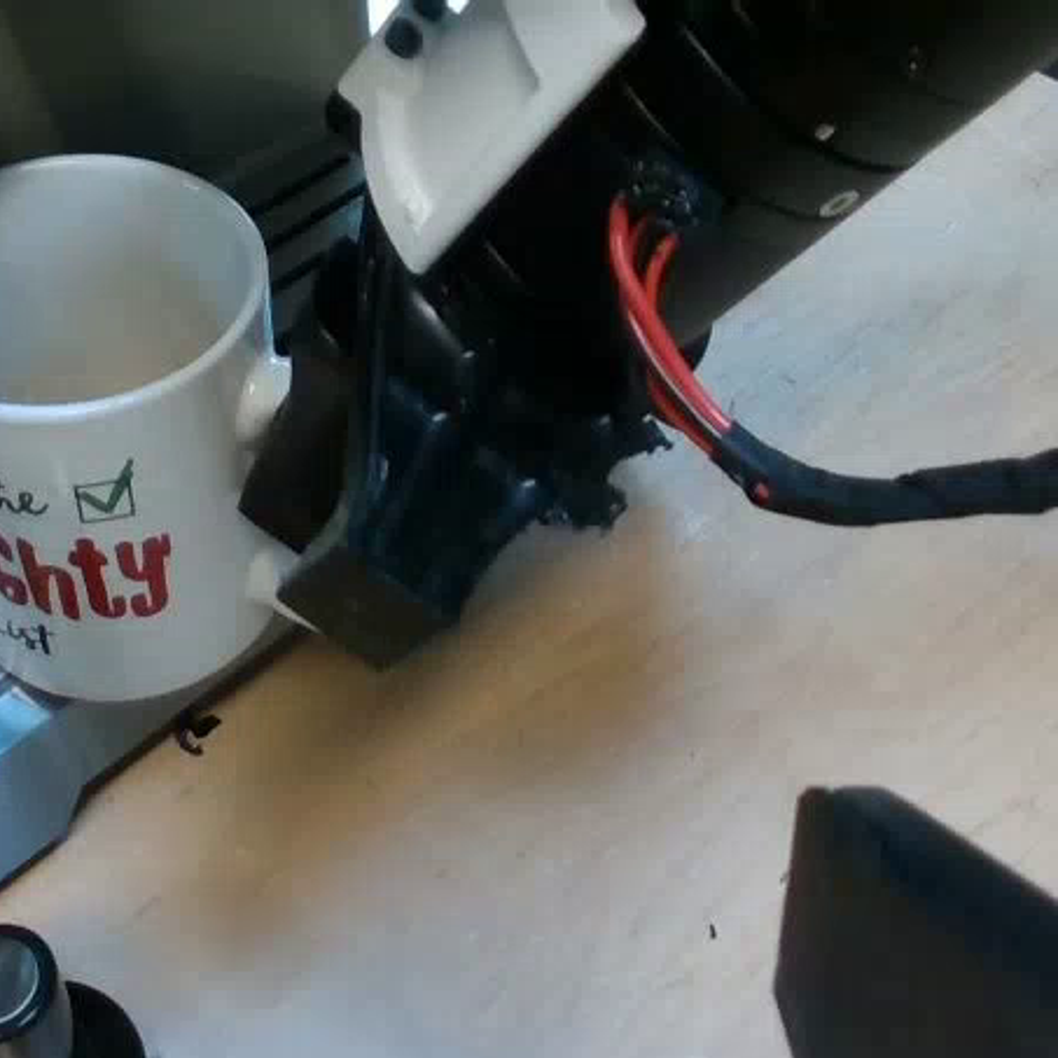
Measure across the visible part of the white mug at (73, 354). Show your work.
True span ≈ 12.4 cm
Edges: (54, 157), (108, 701)
Span in the image = sqrt((108 - 54)^2 + (701 - 157)^2) = 547 px
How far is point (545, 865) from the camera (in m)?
0.372
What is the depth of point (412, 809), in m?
0.382
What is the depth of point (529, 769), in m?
0.390
